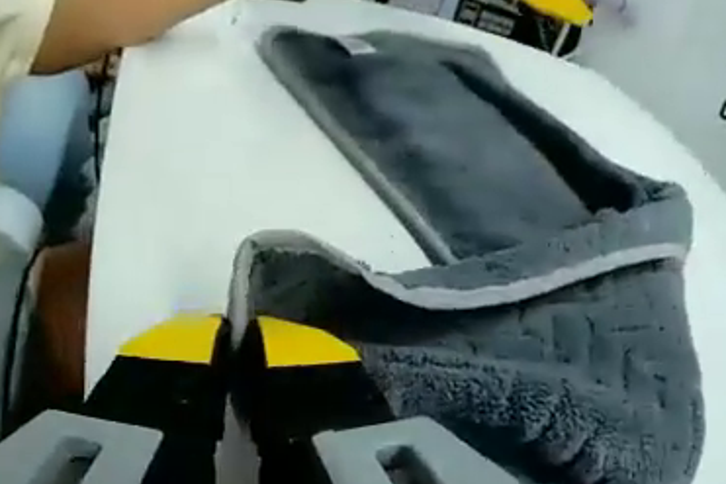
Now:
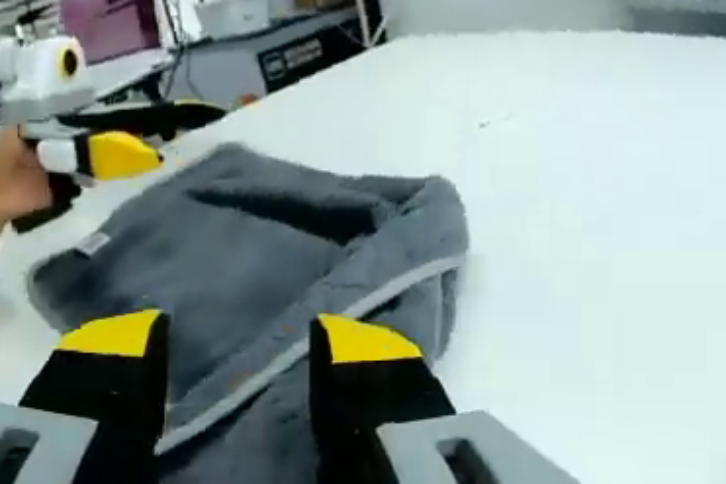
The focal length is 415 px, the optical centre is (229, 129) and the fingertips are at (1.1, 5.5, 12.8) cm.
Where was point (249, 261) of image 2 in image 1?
[509, 164]
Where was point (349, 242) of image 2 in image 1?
[592, 209]
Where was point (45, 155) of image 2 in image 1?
out of view
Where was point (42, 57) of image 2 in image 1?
out of view
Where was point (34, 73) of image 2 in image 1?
out of view
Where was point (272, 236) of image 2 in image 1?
[530, 157]
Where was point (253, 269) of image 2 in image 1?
[513, 175]
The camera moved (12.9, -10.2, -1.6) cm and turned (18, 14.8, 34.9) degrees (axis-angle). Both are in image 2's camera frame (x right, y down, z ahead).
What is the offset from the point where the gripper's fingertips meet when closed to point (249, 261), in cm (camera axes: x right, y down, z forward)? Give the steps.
In image 1: (509, 164)
Lens distortion: too large to triangulate
Estimated depth ≈ 32.2 cm
Right of the camera ≈ 1.6 cm
Down from the camera ≈ 10.6 cm
From the fingertips = (right, down, depth) − fingertips = (1.6, 10.6, 32.2) − (1.1, 5.5, 12.8) = (0.5, 5.1, 19.4) cm
Is that point where the fingertips would close? no
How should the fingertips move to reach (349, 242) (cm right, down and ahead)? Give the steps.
In image 1: (592, 209)
Lens distortion: too large to triangulate
Estimated depth ≈ 30.5 cm
Right of the camera ≈ 9.3 cm
Down from the camera ≈ 8.7 cm
From the fingertips = (right, down, depth) − fingertips = (9.3, 8.7, 30.5) − (1.1, 5.5, 12.8) = (8.2, 3.2, 17.7) cm
Is that point where the fingertips would close? no
